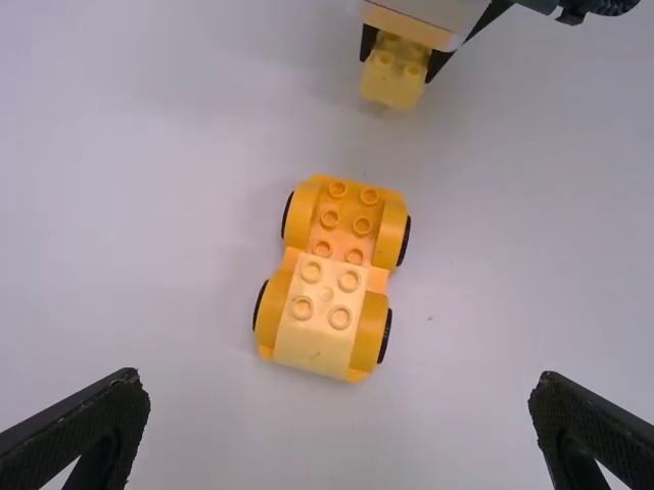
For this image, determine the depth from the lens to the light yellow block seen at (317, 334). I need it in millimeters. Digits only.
164

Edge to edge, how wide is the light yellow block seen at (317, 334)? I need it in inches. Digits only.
1.2

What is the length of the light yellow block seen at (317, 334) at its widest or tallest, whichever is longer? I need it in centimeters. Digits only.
4.8

